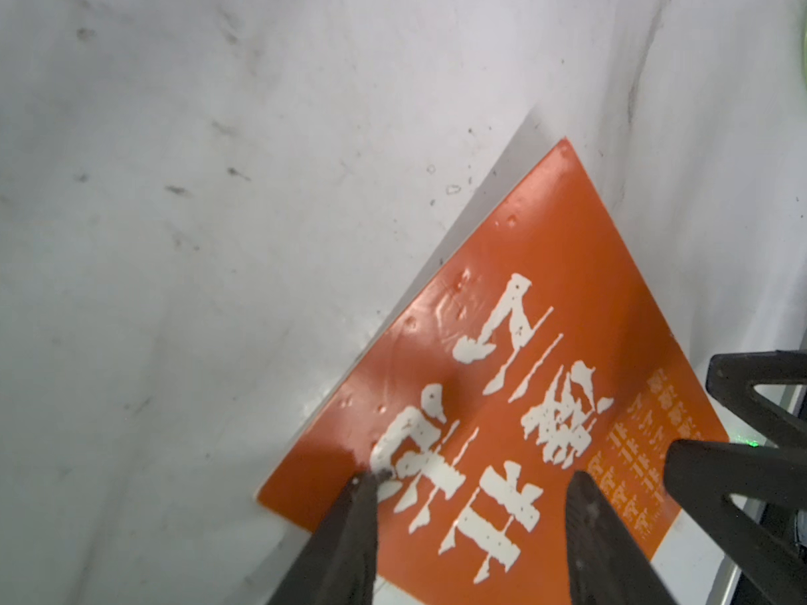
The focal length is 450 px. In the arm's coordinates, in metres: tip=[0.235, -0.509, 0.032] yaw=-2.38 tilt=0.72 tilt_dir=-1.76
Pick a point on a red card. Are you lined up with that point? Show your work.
Red card: at (527, 376)
Where the gripper would land if lowered straight down: (431, 467)
Error right in the image ≈ 0.030 m
Error up in the image ≈ 0.014 m
Image right, in the arm's axes = (cos(yaw), sin(yaw)) = (cos(-2.38), sin(-2.38)) = (-0.724, -0.690)
Image up, in the arm's axes = (-sin(yaw), cos(yaw)) = (0.690, -0.724)
Move = error right * image right + error up * image up = 0.030 * (-0.724, -0.690) + 0.014 * (0.690, -0.724) = (-0.012, -0.031) m
Goal = tip + move = (0.235, -0.509) + (-0.012, -0.031) = (0.223, -0.540) m
Length of the move = sqrt((-0.012)^2 + (-0.031)^2) = 0.033 m
Lined up (within 0.02 m)? 0.033 >= 0.02, so no
